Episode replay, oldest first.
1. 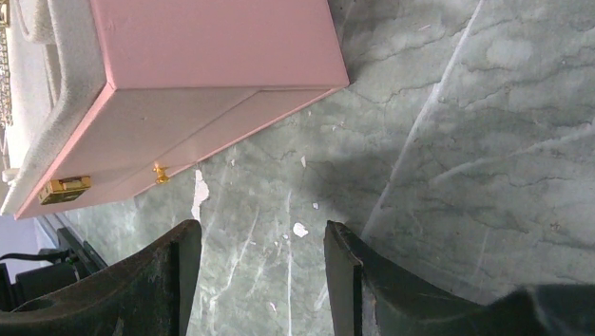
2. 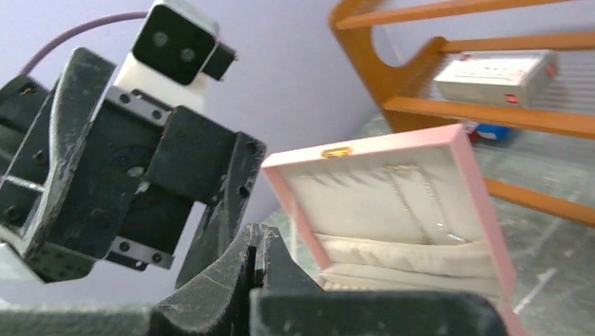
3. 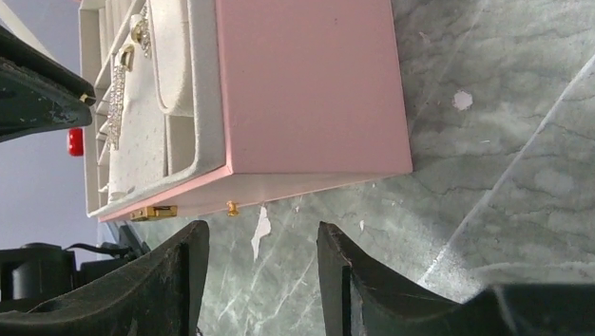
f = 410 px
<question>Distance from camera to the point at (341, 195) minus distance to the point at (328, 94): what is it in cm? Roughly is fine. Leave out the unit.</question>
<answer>6</answer>
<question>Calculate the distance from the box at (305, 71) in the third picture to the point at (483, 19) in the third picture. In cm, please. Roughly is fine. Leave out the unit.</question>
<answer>6</answer>
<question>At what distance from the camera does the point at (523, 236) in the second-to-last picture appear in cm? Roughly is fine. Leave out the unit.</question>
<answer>51</answer>
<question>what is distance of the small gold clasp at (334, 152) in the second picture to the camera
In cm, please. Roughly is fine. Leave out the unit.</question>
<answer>40</answer>
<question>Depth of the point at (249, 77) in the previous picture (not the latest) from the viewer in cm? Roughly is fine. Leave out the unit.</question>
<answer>79</answer>
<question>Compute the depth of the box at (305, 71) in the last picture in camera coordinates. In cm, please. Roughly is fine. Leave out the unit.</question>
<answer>14</answer>
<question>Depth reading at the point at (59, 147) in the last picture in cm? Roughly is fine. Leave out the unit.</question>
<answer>65</answer>
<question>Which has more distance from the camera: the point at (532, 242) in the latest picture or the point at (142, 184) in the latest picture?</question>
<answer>point at (142, 184) in the latest picture</answer>
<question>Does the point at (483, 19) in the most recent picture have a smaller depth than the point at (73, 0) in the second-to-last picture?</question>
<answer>Yep</answer>
